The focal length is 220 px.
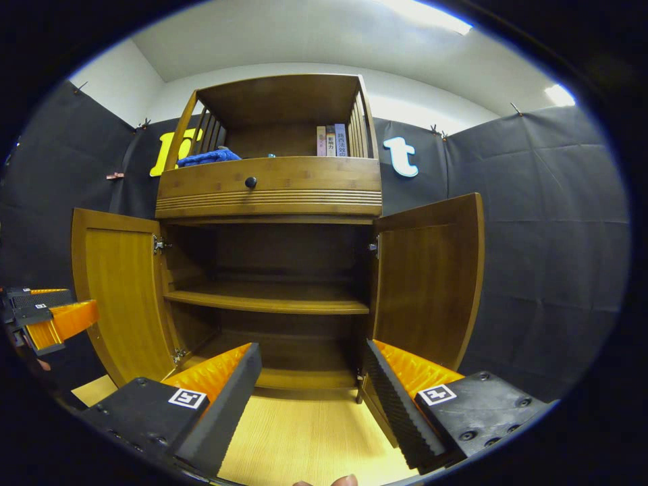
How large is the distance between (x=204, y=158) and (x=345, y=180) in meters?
0.371

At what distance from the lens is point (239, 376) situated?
0.092 meters

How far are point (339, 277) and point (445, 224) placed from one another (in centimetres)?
66.7

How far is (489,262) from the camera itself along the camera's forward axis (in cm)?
83.4

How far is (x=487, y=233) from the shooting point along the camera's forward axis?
2.827ft

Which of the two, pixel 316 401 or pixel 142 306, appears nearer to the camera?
pixel 142 306

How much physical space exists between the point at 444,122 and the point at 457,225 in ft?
5.199

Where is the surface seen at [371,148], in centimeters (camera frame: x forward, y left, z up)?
(48.7, -12.3, 27.0)

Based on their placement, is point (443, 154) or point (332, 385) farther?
point (443, 154)

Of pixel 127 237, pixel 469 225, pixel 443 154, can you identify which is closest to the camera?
pixel 469 225

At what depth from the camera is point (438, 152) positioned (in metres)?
1.140

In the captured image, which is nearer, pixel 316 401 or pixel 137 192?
pixel 316 401

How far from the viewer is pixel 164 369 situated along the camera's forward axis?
35.5cm

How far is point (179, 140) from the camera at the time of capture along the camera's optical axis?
0.446 metres

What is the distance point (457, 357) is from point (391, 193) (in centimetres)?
101.6

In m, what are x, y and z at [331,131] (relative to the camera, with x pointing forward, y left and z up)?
(0.698, -0.035, 0.467)

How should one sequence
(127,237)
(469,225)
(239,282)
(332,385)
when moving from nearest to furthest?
(469,225), (127,237), (332,385), (239,282)

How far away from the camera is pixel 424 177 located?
1.108 metres

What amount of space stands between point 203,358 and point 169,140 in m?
1.121

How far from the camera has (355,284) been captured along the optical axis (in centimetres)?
75.6

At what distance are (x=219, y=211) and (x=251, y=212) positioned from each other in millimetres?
74

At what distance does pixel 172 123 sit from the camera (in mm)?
759

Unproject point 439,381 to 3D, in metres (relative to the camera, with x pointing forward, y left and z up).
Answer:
(0.074, -0.059, -0.076)
